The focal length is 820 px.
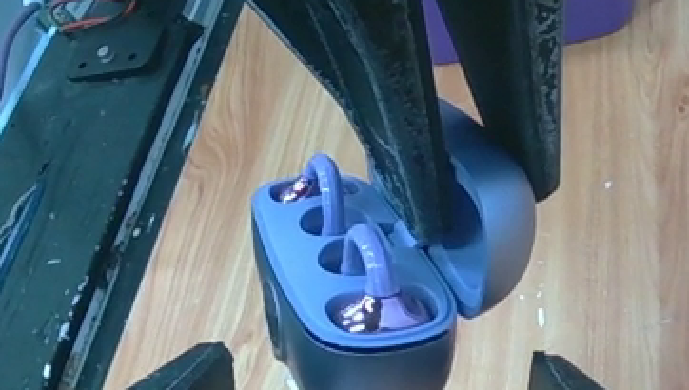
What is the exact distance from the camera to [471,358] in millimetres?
330

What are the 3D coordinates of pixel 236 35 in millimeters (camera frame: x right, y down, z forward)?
(-66, -99, 533)

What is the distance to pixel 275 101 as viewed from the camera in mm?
479

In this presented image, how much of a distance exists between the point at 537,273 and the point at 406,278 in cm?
21.9

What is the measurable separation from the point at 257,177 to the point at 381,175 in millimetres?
305

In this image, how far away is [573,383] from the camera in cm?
11.7

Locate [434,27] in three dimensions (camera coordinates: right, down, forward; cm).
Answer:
(4.8, -8.5, 42.7)

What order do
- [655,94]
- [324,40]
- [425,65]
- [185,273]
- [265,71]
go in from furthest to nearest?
[265,71] > [185,273] > [655,94] > [324,40] > [425,65]

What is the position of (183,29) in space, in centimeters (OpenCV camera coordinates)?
(-10.3, -10.7, 55.5)

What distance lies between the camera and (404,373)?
127mm

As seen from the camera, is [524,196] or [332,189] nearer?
[524,196]

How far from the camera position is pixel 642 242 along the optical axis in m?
0.331

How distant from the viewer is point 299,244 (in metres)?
0.150

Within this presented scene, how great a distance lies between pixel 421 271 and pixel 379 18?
0.151 ft

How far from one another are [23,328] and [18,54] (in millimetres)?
247

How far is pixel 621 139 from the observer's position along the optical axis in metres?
0.367

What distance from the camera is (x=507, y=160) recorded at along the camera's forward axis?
0.133m

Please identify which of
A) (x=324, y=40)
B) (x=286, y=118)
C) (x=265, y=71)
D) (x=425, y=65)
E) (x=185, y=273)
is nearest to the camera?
(x=425, y=65)

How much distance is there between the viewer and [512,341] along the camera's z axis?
328mm

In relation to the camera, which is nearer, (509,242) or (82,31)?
(509,242)

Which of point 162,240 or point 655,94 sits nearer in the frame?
point 655,94

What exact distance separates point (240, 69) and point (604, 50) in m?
0.218

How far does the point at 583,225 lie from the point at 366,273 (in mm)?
235
